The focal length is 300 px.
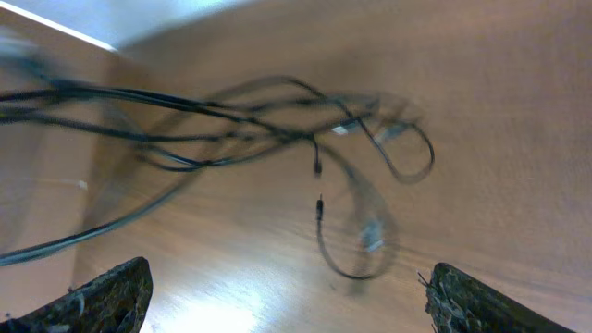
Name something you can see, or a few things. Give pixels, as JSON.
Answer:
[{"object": "cables", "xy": [277, 129]}]

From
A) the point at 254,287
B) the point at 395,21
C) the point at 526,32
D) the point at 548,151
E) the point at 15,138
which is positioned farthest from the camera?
the point at 15,138

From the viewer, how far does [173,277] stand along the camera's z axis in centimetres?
59.6

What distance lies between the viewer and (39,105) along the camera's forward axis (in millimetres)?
796

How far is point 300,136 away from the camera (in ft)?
1.50

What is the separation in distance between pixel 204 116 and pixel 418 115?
412 mm

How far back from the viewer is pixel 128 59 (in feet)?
2.80

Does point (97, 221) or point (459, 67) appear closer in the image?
point (459, 67)

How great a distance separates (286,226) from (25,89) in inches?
32.04

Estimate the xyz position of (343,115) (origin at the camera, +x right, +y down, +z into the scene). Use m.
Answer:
(0.070, -0.070, 0.418)

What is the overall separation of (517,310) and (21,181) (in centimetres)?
103.6

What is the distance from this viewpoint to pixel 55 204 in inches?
32.80

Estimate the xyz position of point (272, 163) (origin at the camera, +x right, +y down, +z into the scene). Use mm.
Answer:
(-34, -4, 482)

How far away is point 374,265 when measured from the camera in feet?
1.20

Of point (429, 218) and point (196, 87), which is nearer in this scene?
point (429, 218)

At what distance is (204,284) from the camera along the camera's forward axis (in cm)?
53.8

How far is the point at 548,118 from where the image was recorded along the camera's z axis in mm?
286

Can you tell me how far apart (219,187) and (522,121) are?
0.45 metres
